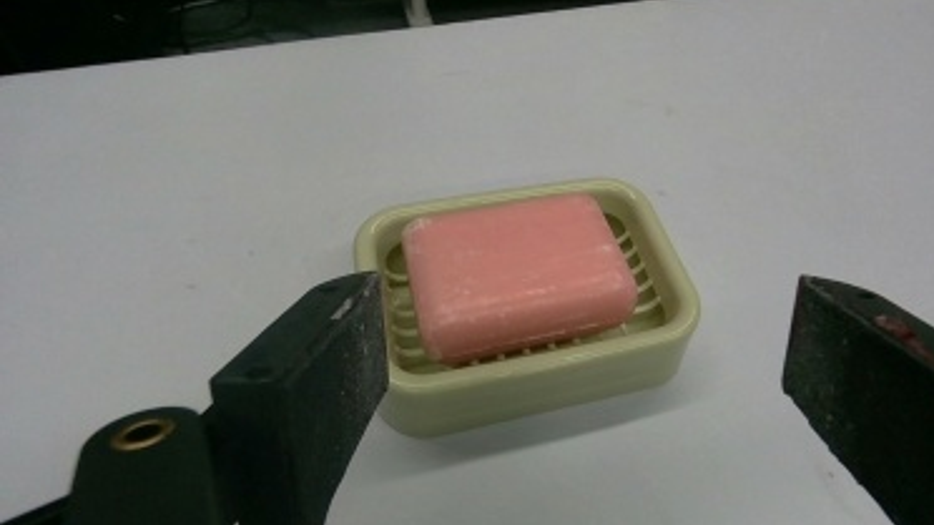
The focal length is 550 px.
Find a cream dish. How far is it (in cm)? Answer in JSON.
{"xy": [654, 342], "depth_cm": 19.0}
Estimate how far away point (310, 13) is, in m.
1.576
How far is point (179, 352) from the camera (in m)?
0.209
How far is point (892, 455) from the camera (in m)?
0.074
